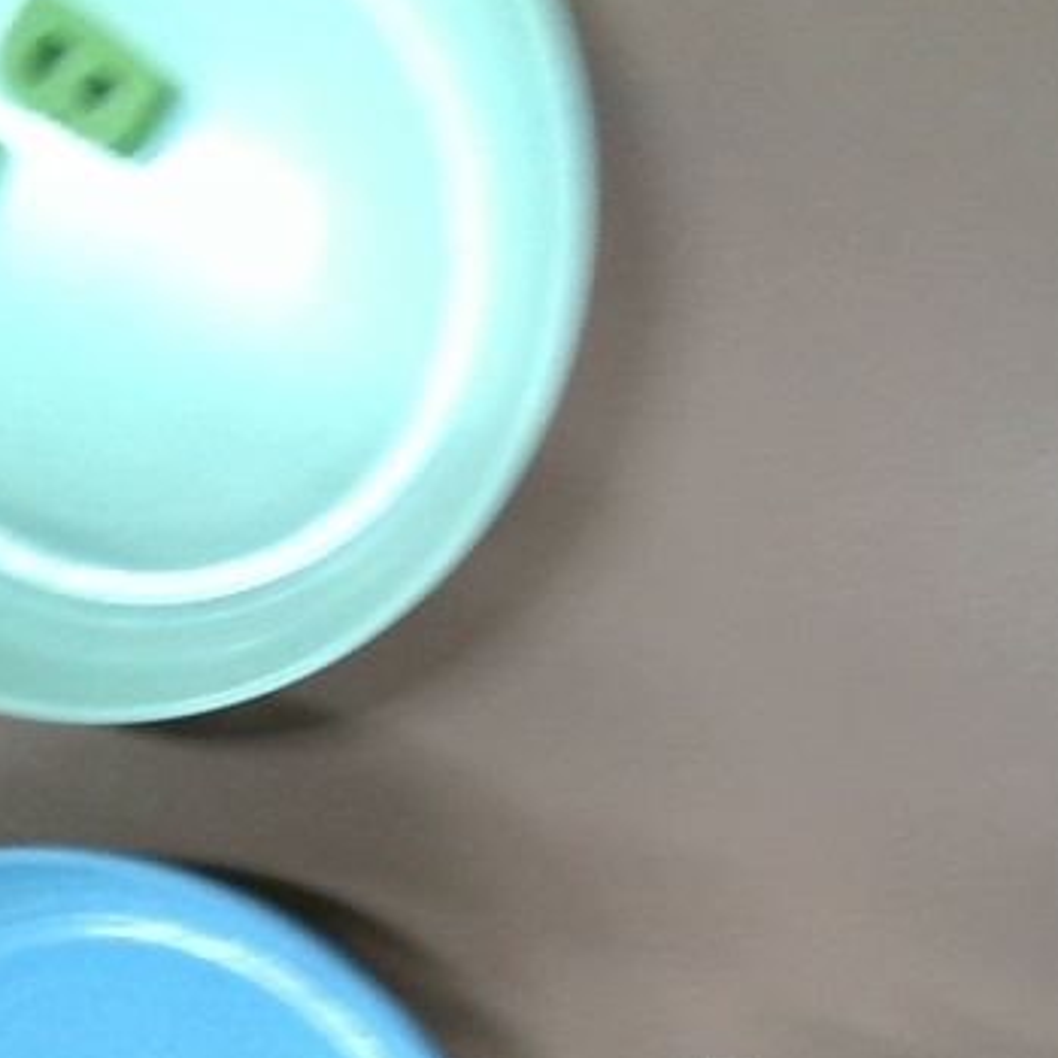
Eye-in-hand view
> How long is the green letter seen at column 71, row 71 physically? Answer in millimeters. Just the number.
34
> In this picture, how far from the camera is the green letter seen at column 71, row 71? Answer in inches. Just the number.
9.3
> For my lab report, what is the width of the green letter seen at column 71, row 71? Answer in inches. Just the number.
0.8
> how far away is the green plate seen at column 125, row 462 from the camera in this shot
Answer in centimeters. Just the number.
25.9
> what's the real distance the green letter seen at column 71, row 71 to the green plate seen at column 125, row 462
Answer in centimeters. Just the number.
7.9
